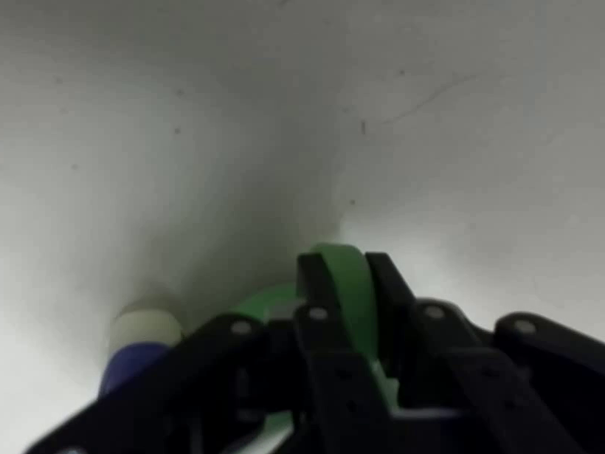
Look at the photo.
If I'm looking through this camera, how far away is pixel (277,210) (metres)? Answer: 0.196
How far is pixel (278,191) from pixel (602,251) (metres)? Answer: 0.135
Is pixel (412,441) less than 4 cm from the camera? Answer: no
